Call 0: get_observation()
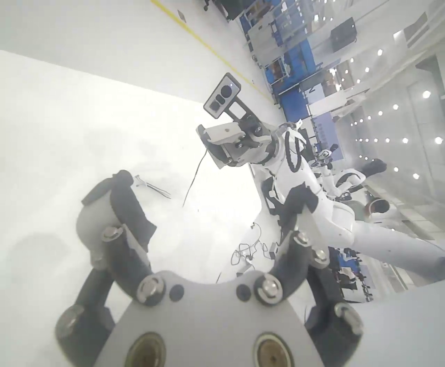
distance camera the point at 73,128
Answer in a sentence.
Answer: From the viewpoint of this photo, the point at 73,128 is 0.286 meters away.
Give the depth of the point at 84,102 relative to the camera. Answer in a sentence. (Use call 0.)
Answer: The distance from the camera to the point at 84,102 is 0.311 meters.
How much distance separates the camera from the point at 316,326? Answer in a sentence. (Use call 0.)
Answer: Looking through the camera, the point at 316,326 is about 0.064 meters away.
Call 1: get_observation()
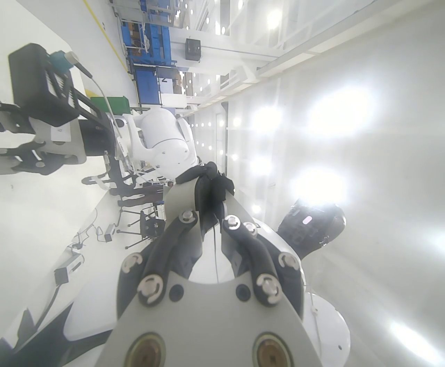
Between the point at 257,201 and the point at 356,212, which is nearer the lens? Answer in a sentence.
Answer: Checking the point at 356,212 against the point at 257,201, the one with less depth is the point at 356,212.
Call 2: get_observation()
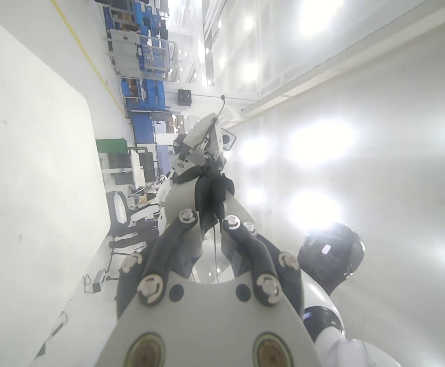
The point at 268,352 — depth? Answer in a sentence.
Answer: The point at 268,352 is at a depth of 0.047 meters.
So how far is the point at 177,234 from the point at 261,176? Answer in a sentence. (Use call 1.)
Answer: As the crow flies, the point at 177,234 to the point at 261,176 is 4.386 meters.
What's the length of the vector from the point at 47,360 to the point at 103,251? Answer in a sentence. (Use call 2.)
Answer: The distance of the point at 47,360 from the point at 103,251 is about 1.358 meters.
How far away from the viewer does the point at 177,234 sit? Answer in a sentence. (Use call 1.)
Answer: Seen from the camera, the point at 177,234 lies at a depth of 0.082 meters.
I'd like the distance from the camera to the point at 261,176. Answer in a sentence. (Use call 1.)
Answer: The point at 261,176 has a depth from the camera of 4.261 meters.
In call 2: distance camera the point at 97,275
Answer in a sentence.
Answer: The distance between the camera and the point at 97,275 comes out to 2.027 meters.
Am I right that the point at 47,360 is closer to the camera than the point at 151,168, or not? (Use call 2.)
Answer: yes
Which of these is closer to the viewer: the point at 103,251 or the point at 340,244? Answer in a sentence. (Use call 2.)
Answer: Of the two, the point at 103,251 and the point at 340,244, the one nearest the camera is the point at 340,244.
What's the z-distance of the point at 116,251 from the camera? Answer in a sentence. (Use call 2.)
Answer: The distance between the lens and the point at 116,251 is 2.745 meters.
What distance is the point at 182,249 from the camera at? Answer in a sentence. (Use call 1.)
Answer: Looking through the camera, the point at 182,249 is about 0.082 meters away.
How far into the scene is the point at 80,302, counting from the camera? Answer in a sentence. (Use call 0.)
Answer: The distance between the camera and the point at 80,302 comes out to 0.067 meters.
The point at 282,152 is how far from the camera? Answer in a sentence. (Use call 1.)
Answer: Seen from the camera, the point at 282,152 lies at a depth of 3.394 meters.
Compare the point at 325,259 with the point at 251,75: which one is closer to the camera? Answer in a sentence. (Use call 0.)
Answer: Of the point at 325,259 and the point at 251,75, the camera is closer to the point at 325,259.
